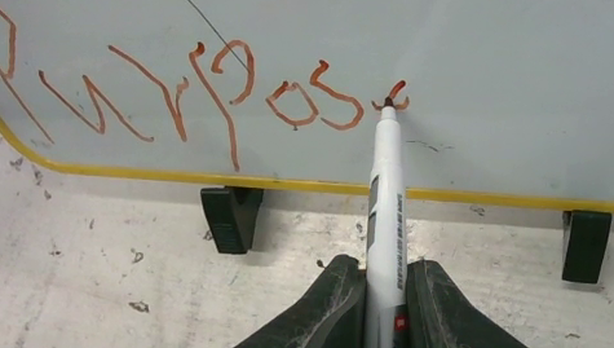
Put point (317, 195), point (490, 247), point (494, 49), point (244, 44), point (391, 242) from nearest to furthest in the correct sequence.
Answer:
1. point (391, 242)
2. point (494, 49)
3. point (244, 44)
4. point (490, 247)
5. point (317, 195)

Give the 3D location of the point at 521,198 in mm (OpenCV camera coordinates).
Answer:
(76, 9, 191)

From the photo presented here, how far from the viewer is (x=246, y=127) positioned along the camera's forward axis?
218mm

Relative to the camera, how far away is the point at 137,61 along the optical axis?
0.211 metres

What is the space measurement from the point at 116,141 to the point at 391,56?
0.128 m

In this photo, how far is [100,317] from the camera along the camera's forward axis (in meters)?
0.272

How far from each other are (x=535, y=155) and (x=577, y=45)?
0.139 feet

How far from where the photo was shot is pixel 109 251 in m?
0.282

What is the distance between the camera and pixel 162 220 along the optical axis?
0.277 meters

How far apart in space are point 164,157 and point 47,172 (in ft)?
0.329

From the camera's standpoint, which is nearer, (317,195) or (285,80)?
(285,80)

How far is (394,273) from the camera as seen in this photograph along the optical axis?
128 millimetres

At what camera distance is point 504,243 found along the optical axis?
0.215 m

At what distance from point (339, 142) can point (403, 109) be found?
0.104 ft

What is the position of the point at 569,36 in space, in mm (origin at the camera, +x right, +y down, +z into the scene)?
(72, -38, 147)

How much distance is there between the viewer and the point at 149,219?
28.0cm

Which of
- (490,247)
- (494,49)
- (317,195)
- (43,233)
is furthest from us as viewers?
(43,233)

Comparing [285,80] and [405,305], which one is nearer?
[405,305]

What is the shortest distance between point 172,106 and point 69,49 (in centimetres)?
3.9

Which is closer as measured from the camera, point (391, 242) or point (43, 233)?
point (391, 242)

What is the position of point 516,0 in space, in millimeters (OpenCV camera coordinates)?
(57, -47, 147)

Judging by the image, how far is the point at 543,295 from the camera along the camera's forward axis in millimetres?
203

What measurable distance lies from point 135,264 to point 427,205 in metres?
0.139
